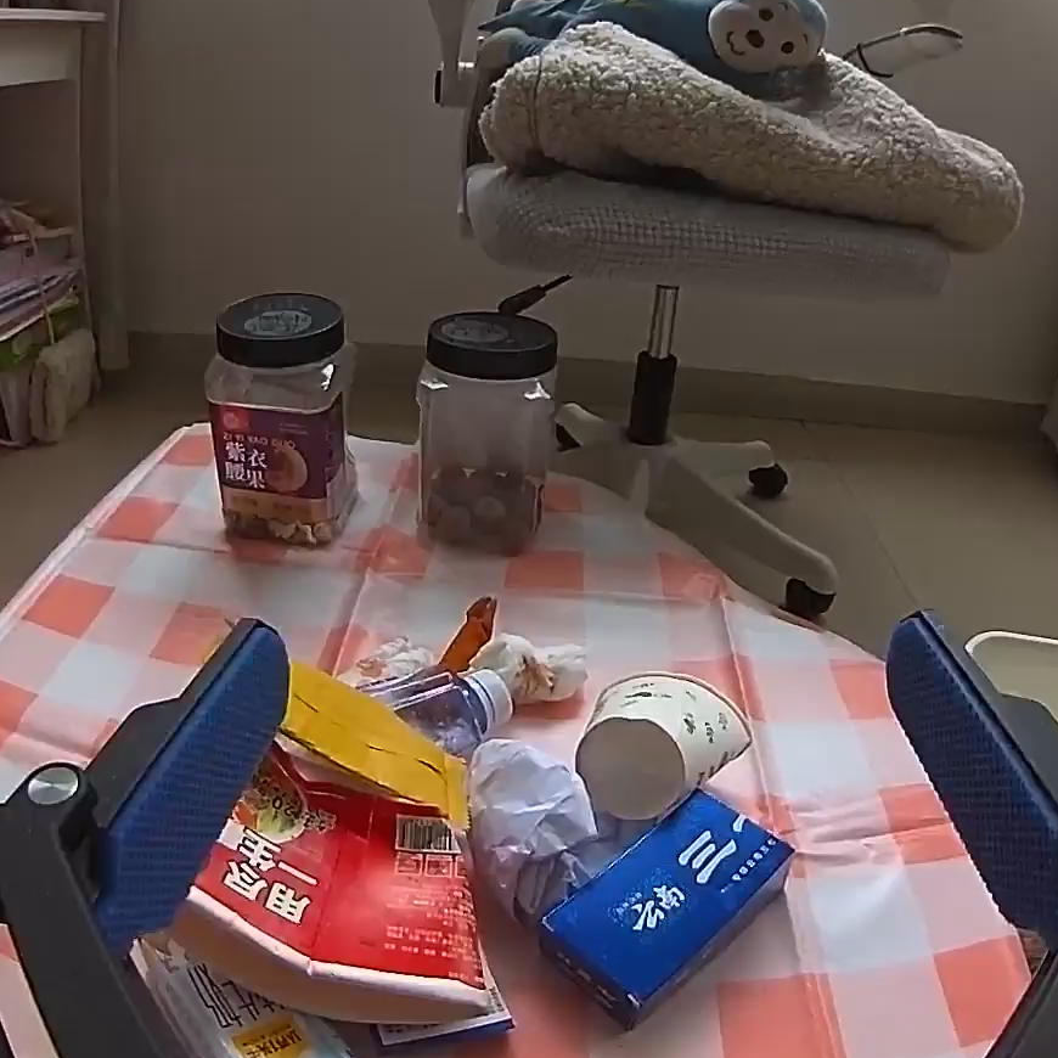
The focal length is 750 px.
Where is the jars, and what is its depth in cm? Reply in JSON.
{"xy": [483, 442], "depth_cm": 51.7}
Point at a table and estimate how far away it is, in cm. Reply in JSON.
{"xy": [797, 1036], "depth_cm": 23.2}
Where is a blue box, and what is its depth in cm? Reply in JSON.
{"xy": [664, 901], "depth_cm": 26.2}
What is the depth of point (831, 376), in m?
1.483
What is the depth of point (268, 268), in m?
1.324
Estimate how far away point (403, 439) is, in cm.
124.9
